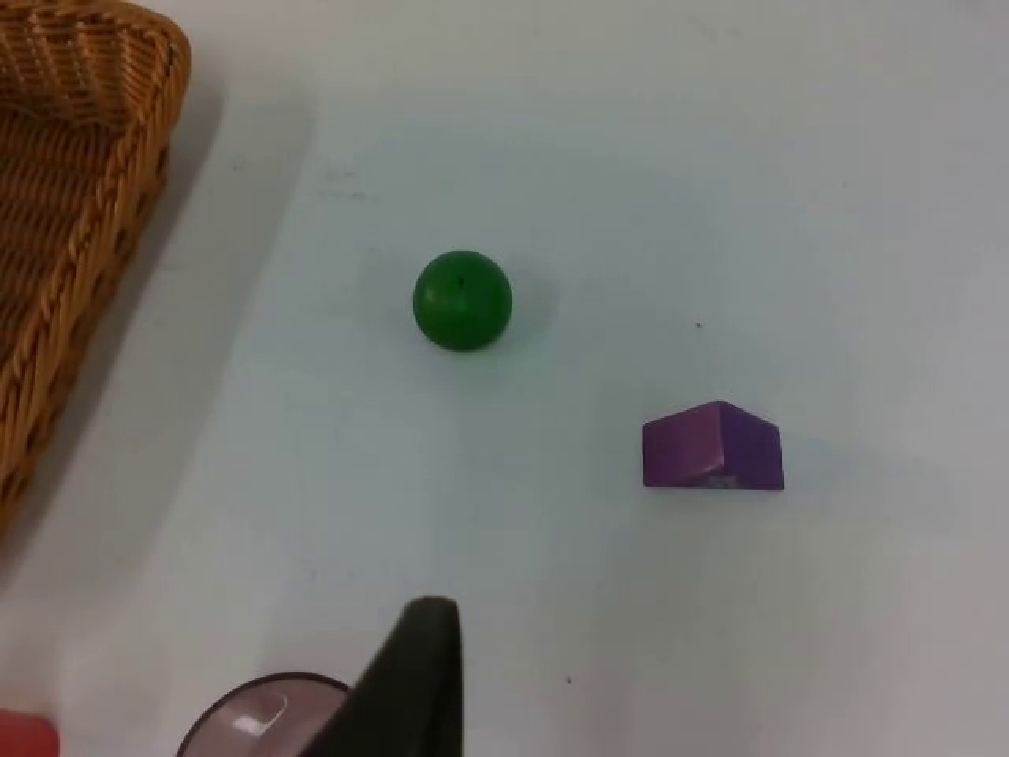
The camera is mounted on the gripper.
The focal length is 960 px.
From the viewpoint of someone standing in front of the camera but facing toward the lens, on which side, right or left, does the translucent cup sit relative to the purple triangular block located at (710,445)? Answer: right
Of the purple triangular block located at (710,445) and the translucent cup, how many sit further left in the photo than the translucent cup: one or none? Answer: none
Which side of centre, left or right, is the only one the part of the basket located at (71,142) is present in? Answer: left
